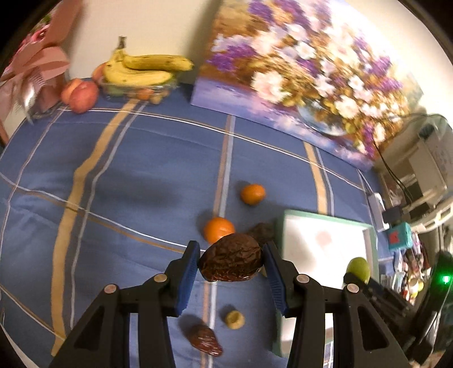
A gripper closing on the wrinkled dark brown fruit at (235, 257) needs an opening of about 4 centimetres.
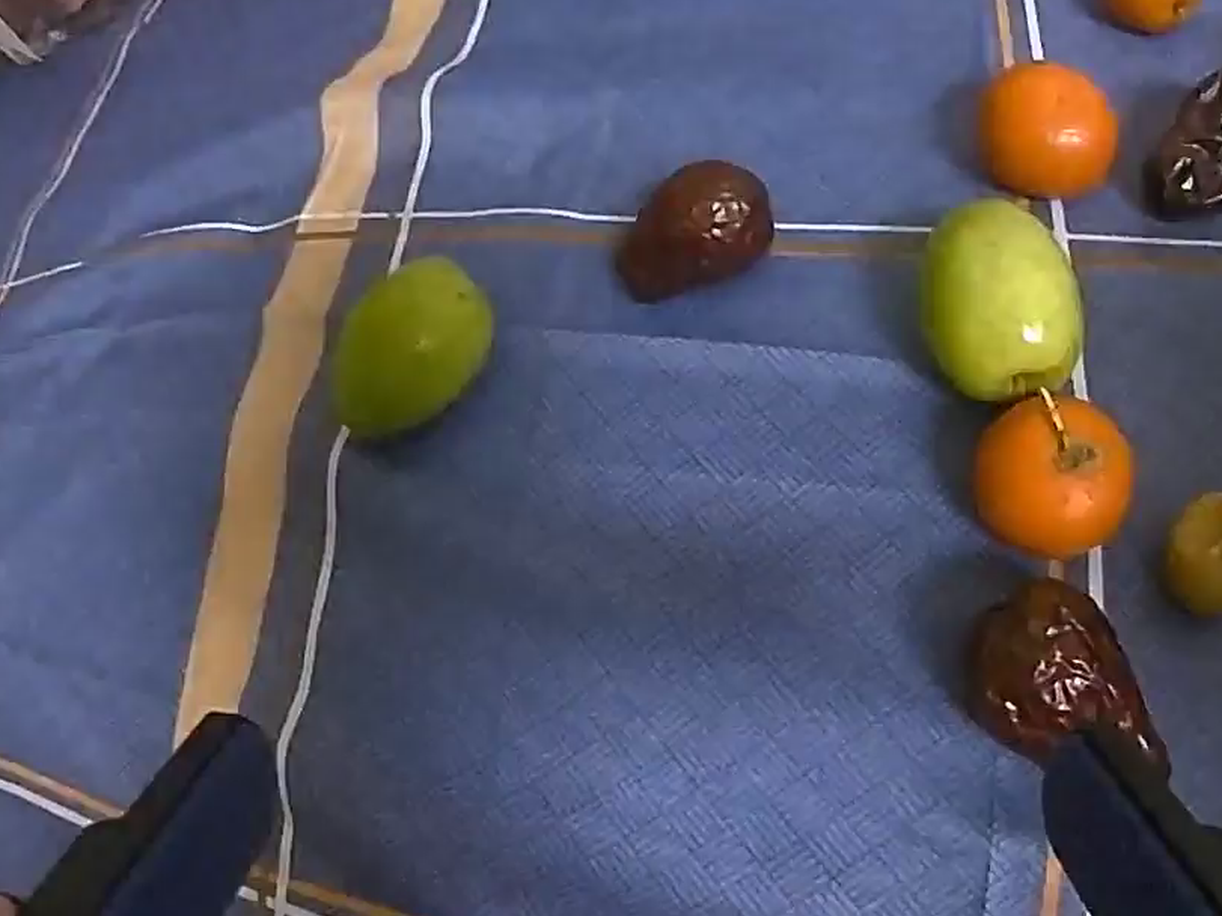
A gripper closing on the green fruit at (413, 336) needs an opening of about 5 centimetres.
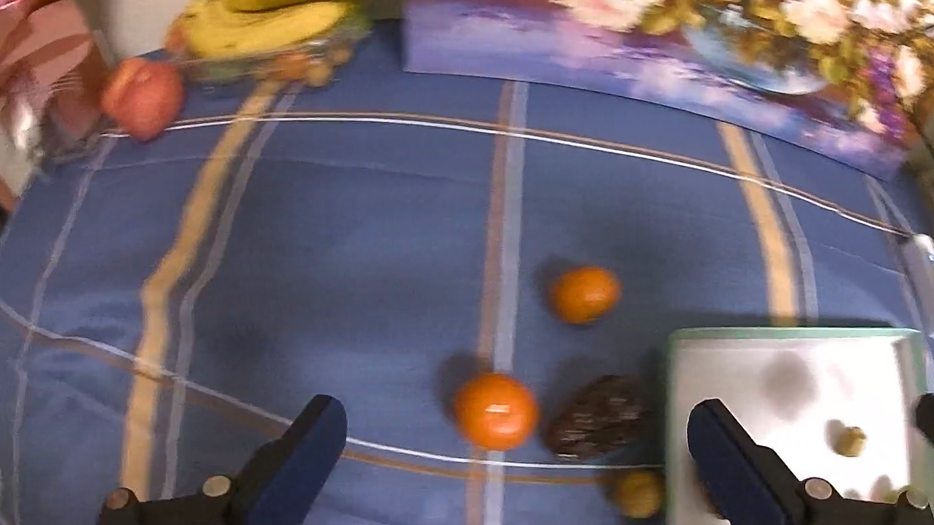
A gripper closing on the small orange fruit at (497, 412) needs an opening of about 4 centimetres.
